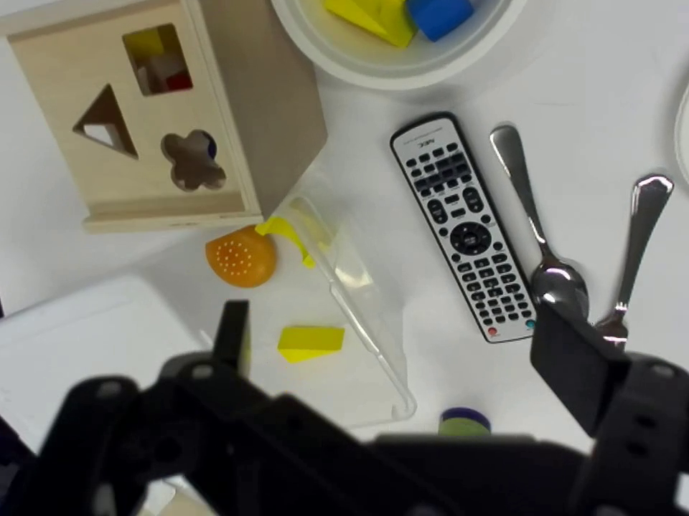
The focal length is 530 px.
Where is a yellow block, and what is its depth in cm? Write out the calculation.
Location: (311, 342)
Edge pixels: (278, 345), (342, 345)
Apparent size = 342 - 278 = 64 px
True size ≈ 6.7 cm
Distance = focal length × true size / apparent size = 530 × 6.7 / 64 = 55.5 cm
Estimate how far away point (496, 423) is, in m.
0.54
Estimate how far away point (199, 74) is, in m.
0.28
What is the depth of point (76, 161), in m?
0.35
